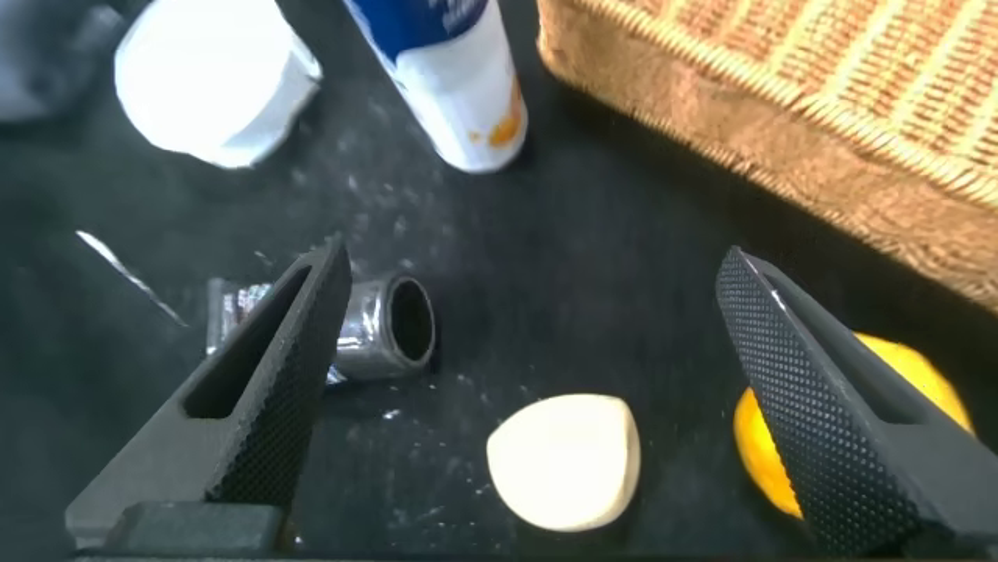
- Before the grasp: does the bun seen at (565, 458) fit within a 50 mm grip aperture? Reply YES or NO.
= NO.
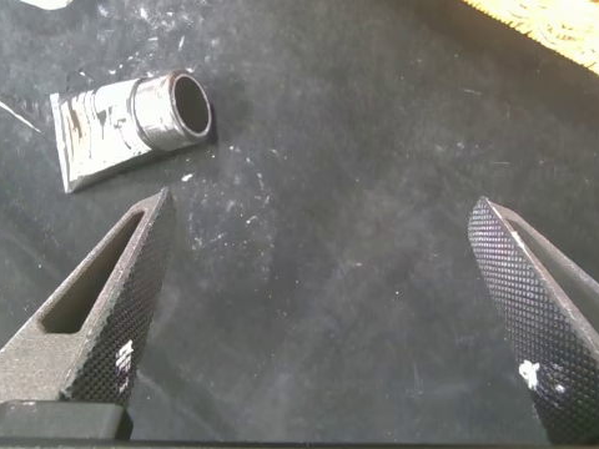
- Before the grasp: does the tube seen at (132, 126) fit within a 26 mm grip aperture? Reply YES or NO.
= NO.
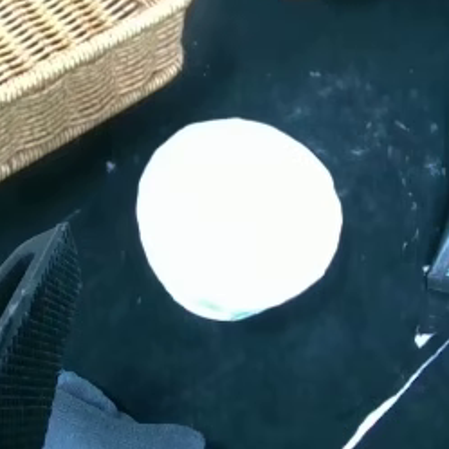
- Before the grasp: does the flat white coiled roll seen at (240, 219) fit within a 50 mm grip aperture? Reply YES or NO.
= NO.
